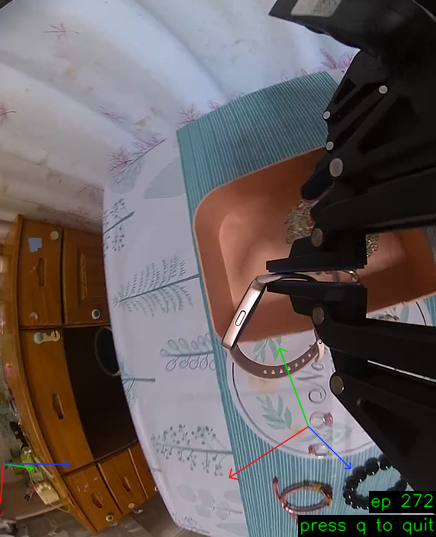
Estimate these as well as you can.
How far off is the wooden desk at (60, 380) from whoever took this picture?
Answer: 50.2 centimeters
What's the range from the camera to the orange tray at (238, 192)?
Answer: 19.4 centimeters
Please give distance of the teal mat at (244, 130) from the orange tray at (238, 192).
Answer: 10.3 centimeters
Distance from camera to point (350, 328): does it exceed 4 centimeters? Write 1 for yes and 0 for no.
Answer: 1
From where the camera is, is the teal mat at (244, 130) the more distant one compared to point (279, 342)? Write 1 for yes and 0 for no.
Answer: 1
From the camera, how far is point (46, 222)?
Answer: 58.3 centimeters
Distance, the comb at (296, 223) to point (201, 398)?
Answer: 20.3 centimeters
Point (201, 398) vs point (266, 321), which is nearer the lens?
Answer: Point (266, 321)
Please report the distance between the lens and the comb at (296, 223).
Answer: 18.4 centimeters
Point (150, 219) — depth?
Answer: 27.9 centimeters
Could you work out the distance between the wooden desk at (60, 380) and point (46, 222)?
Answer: 50.6 centimeters
